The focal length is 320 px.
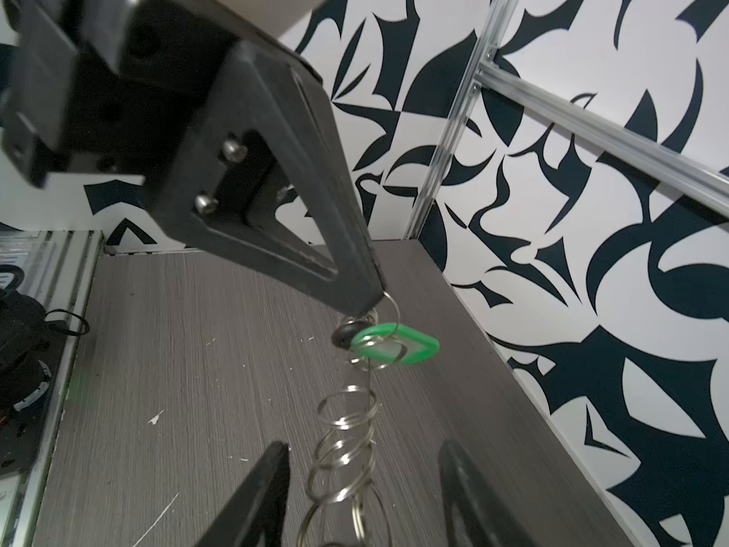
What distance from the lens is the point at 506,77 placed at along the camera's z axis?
2.018 ft

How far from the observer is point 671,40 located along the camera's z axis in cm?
41.9

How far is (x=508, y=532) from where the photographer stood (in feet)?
0.203

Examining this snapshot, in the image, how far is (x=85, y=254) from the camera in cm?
58.1

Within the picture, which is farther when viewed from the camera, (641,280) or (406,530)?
(641,280)

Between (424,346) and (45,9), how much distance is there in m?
0.136

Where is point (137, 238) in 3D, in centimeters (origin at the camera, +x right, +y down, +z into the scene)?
(-47.0, -6.9, 66.6)

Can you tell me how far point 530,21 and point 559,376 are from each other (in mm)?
622

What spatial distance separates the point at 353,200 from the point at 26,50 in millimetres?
87

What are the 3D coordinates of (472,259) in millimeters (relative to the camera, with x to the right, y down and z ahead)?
(259, -29, 763)

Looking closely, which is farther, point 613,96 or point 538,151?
point 538,151

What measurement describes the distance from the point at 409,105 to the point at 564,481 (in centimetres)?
72.1

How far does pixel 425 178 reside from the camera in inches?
33.50

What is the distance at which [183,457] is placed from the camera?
0.401 meters

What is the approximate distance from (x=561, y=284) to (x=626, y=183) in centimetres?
18.2

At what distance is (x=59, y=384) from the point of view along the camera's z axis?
42.0cm

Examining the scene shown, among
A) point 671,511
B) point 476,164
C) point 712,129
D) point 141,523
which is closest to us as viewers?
point 141,523

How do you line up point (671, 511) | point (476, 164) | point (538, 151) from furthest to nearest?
point (476, 164), point (538, 151), point (671, 511)

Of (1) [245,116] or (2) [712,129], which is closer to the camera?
(1) [245,116]

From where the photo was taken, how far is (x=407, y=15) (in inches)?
23.04

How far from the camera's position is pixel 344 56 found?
0.590 m

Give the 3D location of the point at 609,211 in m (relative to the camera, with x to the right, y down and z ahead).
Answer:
(0.389, -0.092, 0.500)

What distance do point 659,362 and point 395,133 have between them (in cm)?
61.8
